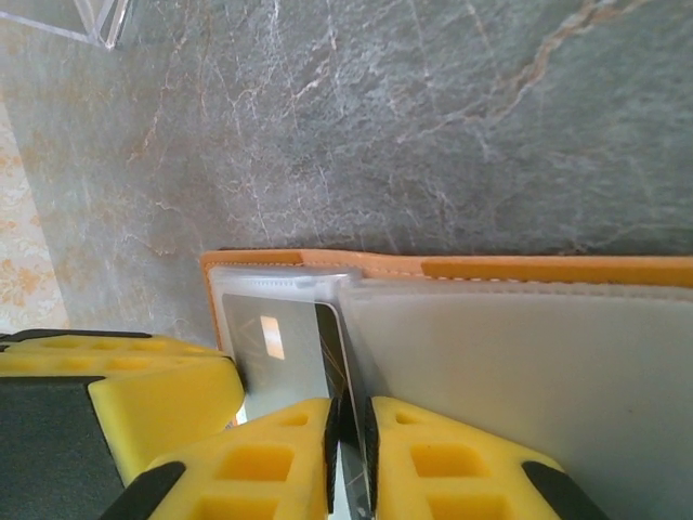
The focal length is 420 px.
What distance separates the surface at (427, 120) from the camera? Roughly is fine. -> About 3 in.
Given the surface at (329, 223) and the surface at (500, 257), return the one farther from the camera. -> The surface at (329, 223).
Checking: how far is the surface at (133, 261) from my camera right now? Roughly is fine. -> About 9 in.
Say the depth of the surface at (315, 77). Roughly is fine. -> About 3 in.
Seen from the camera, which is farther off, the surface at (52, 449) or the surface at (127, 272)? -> The surface at (127, 272).
